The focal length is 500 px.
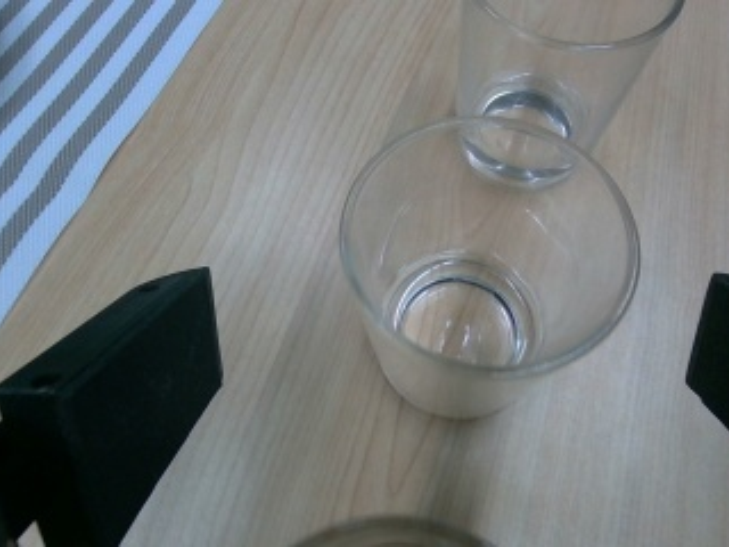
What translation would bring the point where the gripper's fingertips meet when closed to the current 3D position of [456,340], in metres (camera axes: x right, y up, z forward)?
(0.017, -0.019, 0.081)

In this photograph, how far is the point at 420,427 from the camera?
0.18 meters

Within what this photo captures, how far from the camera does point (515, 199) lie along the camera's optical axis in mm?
156

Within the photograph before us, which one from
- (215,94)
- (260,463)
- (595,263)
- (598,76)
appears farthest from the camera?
(215,94)

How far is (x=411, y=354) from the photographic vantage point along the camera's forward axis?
11.2 centimetres

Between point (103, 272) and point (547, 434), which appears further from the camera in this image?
point (103, 272)

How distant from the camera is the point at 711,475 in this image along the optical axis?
167 mm

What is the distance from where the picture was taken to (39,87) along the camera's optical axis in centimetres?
26.7

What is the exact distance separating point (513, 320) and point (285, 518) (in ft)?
0.36

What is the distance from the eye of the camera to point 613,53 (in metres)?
0.15

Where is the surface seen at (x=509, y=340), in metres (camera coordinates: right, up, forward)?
(0.057, -0.027, 0.192)

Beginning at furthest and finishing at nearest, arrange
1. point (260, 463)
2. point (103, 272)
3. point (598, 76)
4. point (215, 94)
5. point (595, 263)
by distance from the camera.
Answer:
point (215, 94) > point (103, 272) > point (260, 463) > point (598, 76) > point (595, 263)

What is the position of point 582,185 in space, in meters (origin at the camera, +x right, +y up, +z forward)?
(0.060, 0.024, 0.131)

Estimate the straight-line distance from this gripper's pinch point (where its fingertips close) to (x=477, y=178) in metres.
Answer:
0.06

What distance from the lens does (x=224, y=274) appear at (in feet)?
0.71

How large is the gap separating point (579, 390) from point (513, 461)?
0.04 metres

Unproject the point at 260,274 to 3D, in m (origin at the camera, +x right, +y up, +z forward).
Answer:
(-0.043, -0.001, 0.214)

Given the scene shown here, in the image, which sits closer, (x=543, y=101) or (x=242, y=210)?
(x=543, y=101)

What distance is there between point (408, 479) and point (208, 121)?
190 mm

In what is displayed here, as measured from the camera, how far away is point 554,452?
6.88 inches

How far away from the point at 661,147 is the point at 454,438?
0.17 m

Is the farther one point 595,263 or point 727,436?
point 727,436

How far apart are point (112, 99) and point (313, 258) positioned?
141 mm

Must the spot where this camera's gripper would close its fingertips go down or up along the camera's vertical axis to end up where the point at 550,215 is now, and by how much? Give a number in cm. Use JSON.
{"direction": "up", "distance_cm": 2.6}

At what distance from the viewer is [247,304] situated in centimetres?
20.9

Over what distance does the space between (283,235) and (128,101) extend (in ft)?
0.38

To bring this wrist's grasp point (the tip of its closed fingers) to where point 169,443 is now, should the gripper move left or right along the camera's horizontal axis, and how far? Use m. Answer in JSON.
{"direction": "left", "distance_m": 0.049}
